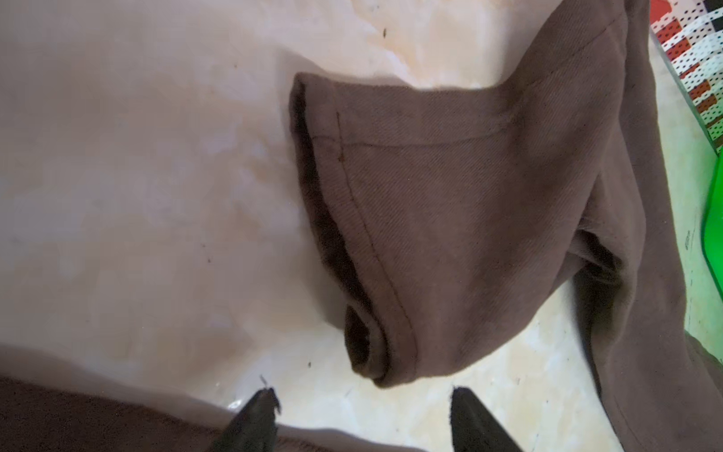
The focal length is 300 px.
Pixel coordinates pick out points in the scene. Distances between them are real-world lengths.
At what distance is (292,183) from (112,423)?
93 mm

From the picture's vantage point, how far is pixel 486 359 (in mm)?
174

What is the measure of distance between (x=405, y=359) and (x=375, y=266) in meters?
0.04

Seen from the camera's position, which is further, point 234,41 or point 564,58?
point 564,58

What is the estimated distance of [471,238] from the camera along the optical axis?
146 mm

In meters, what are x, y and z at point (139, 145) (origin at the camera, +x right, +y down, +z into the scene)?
(-0.072, -0.024, 0.099)

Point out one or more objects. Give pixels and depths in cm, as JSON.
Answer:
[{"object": "hem", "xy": [344, 212], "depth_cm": 12.3}]

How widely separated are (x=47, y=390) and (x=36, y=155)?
0.06 metres

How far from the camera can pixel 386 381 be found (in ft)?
0.38

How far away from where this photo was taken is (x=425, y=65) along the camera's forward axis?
6.26 inches

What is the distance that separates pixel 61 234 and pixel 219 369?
0.203 ft

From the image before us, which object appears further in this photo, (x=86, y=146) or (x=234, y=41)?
(x=234, y=41)

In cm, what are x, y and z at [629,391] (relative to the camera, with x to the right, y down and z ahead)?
(21.9, 12.7, 24.1)

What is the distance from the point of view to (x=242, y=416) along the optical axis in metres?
0.08

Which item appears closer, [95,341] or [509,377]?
[95,341]

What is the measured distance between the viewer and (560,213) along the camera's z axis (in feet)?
0.46

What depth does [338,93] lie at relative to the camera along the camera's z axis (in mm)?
132

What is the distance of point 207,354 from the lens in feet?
0.34
